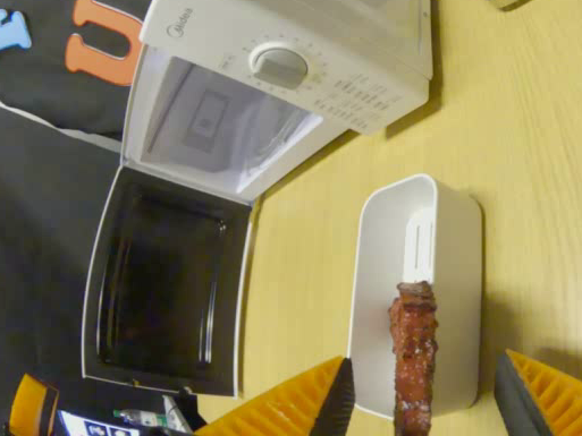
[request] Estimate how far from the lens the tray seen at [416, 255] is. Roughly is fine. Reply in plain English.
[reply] Depth: 9 inches.
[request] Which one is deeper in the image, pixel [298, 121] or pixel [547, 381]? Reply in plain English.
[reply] Pixel [298, 121] is deeper.
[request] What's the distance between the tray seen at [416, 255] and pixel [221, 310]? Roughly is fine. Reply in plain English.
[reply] Looks like 15 inches.
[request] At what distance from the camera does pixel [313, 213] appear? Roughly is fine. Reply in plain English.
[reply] It's about 16 inches away.
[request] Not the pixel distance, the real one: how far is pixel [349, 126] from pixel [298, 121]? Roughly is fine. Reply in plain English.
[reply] About 6 inches, straight-line.
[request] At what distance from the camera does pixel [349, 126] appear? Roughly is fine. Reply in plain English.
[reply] Maybe 12 inches.
